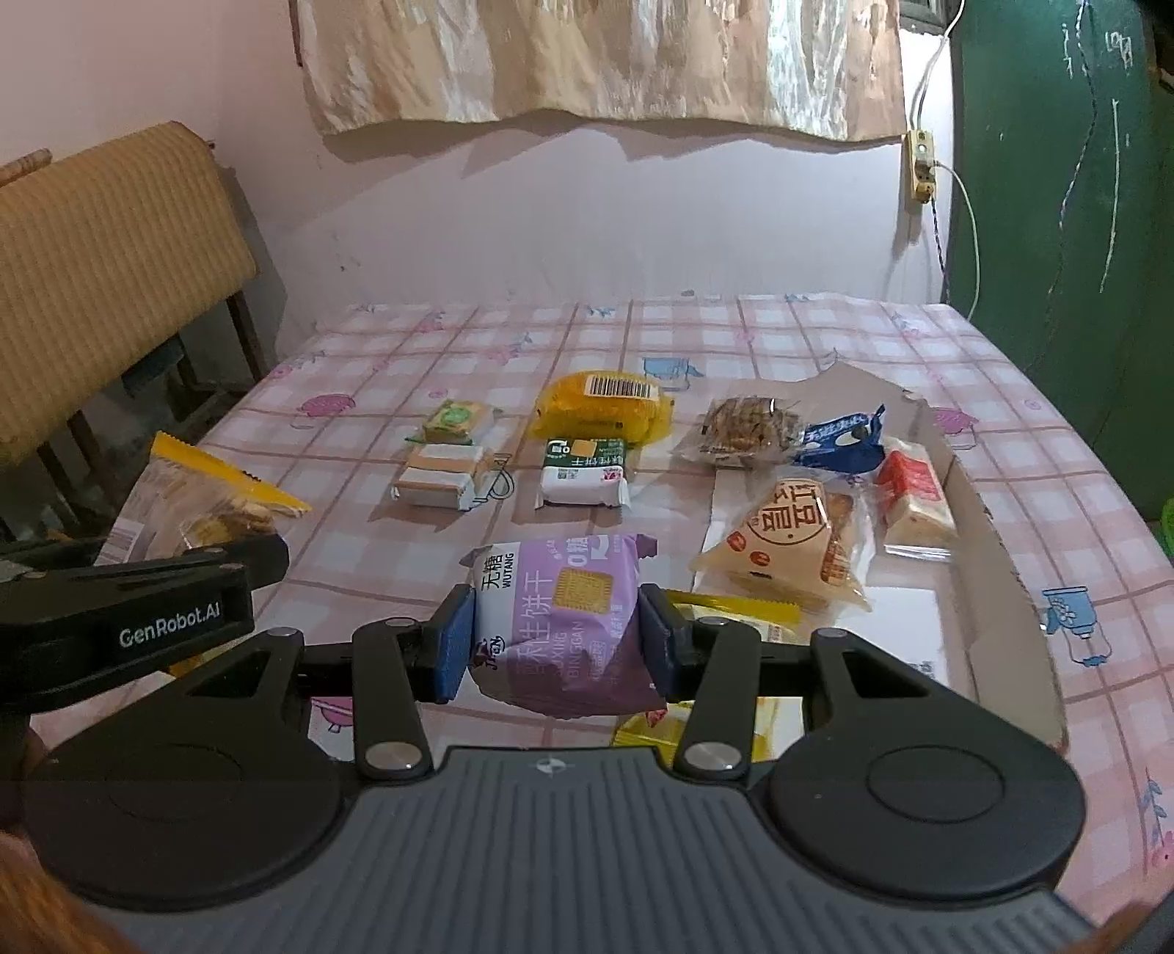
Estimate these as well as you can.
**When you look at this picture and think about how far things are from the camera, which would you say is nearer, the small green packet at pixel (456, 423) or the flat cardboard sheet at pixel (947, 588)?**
The flat cardboard sheet.

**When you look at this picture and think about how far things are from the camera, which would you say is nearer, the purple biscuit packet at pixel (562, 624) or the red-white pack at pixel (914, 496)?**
The purple biscuit packet.

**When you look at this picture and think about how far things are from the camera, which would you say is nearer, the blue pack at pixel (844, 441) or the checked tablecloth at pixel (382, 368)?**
The blue pack.

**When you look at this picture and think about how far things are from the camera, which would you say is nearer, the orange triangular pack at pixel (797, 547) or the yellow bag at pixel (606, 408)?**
The orange triangular pack.

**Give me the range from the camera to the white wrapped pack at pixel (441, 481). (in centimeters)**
Approx. 34.3 centimeters.

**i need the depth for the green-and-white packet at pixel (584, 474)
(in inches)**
Approx. 13.1 inches.

